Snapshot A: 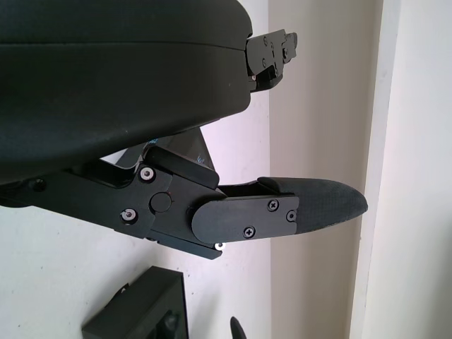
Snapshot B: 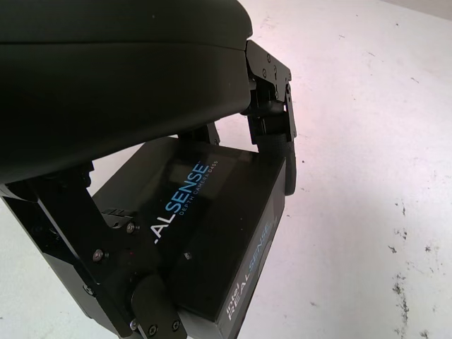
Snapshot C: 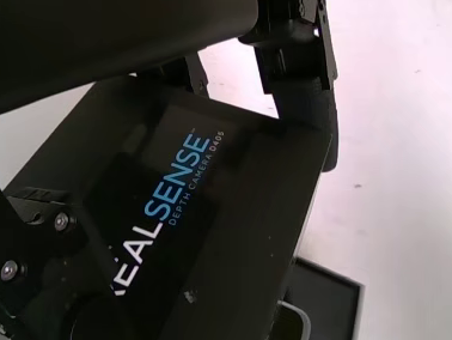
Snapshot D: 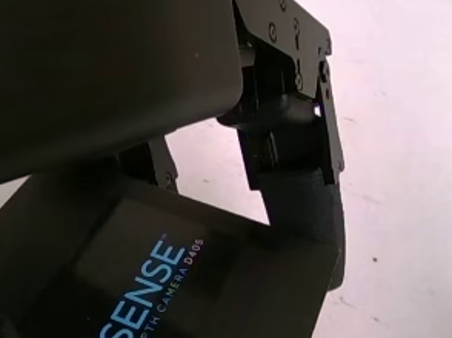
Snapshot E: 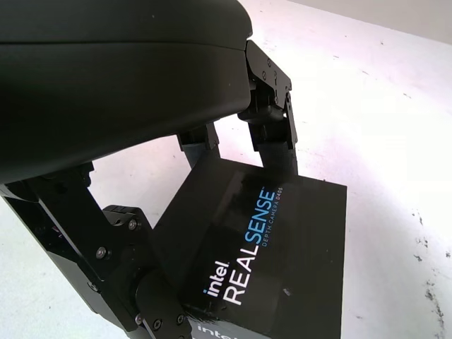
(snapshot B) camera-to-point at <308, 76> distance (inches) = 13.8
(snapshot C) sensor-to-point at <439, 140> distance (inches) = 14.7
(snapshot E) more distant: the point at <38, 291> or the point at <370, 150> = point at <370, 150>
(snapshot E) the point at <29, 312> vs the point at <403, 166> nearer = point at <29, 312>
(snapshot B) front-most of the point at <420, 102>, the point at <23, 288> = point at <23, 288>
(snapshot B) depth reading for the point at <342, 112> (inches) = 12.9
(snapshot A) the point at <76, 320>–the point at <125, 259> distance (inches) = 2.1
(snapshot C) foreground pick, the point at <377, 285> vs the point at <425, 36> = point at <377, 285>
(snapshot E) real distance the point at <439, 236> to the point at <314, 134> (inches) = 6.6
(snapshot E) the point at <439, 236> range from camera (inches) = 11.2
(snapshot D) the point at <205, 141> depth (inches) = 11.6
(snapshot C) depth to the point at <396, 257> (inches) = 12.4
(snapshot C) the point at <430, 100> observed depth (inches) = 15.2
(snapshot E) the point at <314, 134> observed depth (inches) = 13.2
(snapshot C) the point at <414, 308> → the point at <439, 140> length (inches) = 5.4
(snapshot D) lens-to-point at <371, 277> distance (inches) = 11.7
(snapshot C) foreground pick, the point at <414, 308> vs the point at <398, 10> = point at <414, 308>
